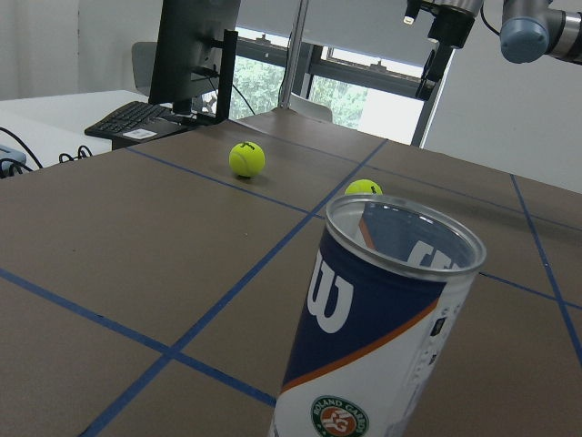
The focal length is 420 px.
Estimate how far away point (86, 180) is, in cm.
65.9
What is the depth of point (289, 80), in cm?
148.0
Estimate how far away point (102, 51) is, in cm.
227.4
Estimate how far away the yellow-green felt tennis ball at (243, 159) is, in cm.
78.2
